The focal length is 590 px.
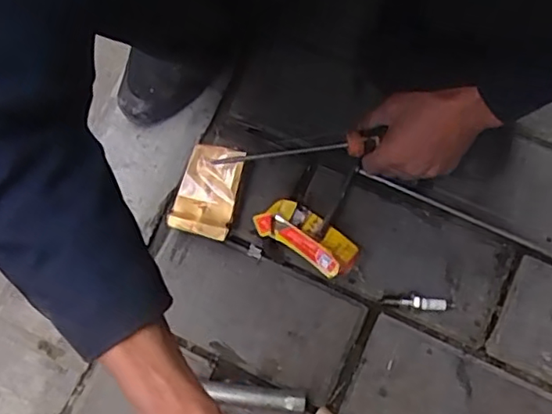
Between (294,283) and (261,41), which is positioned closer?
(294,283)

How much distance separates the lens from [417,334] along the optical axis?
627 millimetres

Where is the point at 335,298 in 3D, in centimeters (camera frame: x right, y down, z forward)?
(6.4, 9.8, 63.3)

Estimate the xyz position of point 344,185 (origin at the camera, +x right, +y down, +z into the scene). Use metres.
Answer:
(0.077, -0.025, 0.663)

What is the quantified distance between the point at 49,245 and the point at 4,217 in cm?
3.0

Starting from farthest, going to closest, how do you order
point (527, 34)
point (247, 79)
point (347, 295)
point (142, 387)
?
1. point (247, 79)
2. point (347, 295)
3. point (527, 34)
4. point (142, 387)

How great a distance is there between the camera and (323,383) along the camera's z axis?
61.1 cm

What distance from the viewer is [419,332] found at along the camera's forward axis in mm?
628

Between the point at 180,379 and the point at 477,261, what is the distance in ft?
1.37

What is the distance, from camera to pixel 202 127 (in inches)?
27.66

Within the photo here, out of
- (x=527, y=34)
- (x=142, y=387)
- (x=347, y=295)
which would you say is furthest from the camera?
(x=347, y=295)

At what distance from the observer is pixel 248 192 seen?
67.3 centimetres

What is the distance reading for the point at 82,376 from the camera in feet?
2.07

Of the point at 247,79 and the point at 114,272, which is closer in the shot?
the point at 114,272

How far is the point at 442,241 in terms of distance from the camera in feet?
2.15

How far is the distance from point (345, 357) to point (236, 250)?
16.6 cm

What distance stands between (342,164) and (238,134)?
13.1 centimetres

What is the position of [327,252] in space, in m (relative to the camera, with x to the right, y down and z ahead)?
(0.054, 0.047, 0.607)

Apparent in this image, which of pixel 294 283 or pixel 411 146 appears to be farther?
pixel 294 283

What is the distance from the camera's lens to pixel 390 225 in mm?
654

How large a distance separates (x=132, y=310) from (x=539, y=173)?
518mm

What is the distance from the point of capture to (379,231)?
0.65m

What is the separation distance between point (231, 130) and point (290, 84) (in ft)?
0.30
